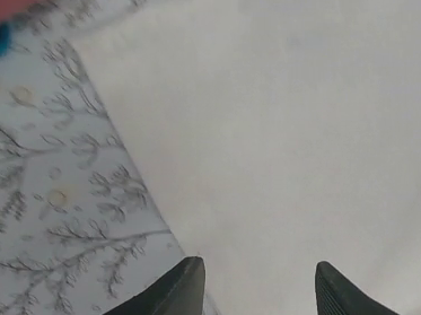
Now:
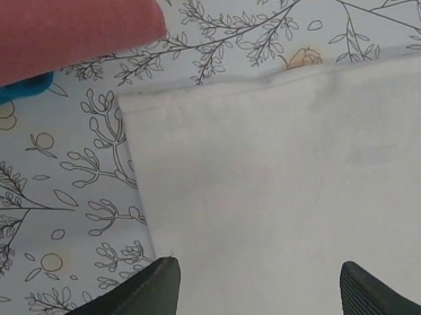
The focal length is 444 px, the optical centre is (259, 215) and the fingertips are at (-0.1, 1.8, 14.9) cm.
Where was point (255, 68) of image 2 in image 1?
out of view
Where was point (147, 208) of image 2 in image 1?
[122, 134]
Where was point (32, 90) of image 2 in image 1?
out of view
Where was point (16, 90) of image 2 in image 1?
out of view
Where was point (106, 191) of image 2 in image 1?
[83, 126]
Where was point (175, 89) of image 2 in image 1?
[114, 21]
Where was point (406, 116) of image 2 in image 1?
out of view
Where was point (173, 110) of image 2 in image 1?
[117, 40]
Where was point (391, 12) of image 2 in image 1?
out of view
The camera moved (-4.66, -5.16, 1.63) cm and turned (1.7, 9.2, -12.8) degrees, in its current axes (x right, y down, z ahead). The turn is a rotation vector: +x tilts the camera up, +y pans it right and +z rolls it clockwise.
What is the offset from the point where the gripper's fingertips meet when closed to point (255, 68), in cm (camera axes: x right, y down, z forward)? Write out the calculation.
In image 1: out of view, so can't triangulate
Depth by eye ≈ 19.6 cm
Right of the camera = (x - centre x) × depth / focal length = (255 - 259) × 19.6 / 444 = -0.2 cm
Down from the camera = (y - centre y) × depth / focal length = (68 - 215) × 19.6 / 444 = -6.5 cm
From the fingertips = (right, down, depth) - fingertips = (-0.2, -6.5, 19.6) - (-0.1, 1.8, 14.9) = (-0.1, -8.3, 4.7) cm
Between the fingers? no
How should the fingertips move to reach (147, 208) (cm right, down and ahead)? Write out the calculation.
In image 1: (122, 134)
Lens distortion: small
Without the rotation = (122, 134) rotated by (-1.7, -9.2, 12.8) degrees = (63, 105)
Shift in y = 105 - 208 = -103 px
Pixels from centre = 105 - 215 = -110 px
Depth = (focal length × move down - pixels from centre × move ahead) / shift = (444 × (-5.16) - (-110) × 1.63) / (-103) = (-2291.04 - (-179.3)) / (-103) = -2111.74 / (-103) = 20.5 cm
Right of the camera = (x - centre x) × depth / focal length = (147 - 259) × 20.5 / 444 = -5.2 cm
Down from the camera = (y - centre y) × depth / focal length = (208 - 215) × 20.5 / 444 = -0.3 cm
From the fingertips = (right, down, depth) - fingertips = (-5.2, -0.3, 20.5) - (-0.1, 1.8, 14.9) = (-5.1, -2.1, 5.6) cm
Between the fingers? no
